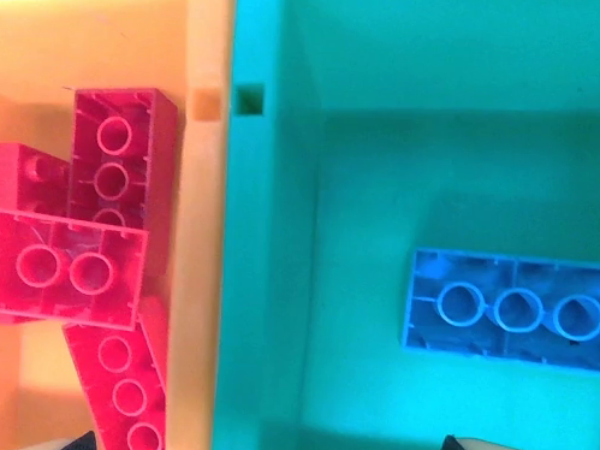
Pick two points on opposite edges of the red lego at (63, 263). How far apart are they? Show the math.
Real size: about 3.1 cm
Opposite edges: (55, 316), (70, 220)
Size in pixels = sqrt((70 - 55)^2 + (316 - 220)^2) = 97 px
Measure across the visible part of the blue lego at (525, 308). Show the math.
Real size: about 3.0 cm
Opposite edges: (520, 359), (531, 259)
Size in pixels = sqrt((531 - 520)^2 + (359 - 259)^2) = 101 px
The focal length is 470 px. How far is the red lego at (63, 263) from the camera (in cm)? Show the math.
Depth = focal length * real size / size in pixels = 470 * 3.1 / 97 = 15.0 cm
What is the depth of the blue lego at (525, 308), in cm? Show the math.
Depth = focal length * real size / size in pixels = 470 * 3.0 / 101 = 14.0 cm
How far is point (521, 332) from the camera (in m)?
0.139
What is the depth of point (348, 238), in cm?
16.9
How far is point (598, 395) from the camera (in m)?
0.153
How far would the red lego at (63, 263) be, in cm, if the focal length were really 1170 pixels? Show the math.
Depth = focal length * real size / size in pixels = 1170 * 3.1 / 97 = 37.4 cm
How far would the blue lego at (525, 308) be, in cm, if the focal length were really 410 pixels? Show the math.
Depth = focal length * real size / size in pixels = 410 * 3.0 / 101 = 12.2 cm
